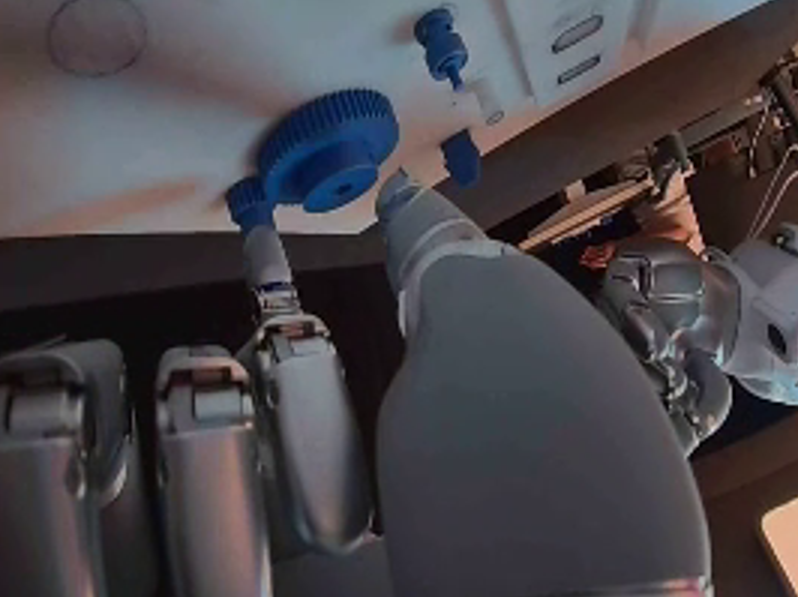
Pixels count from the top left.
**how wide would u say the blue gear at (328,151) is
Answer in centimetres.**
6 cm

**What is the depth value of the blue gear at (328,151) (centimetres)?**
15 cm

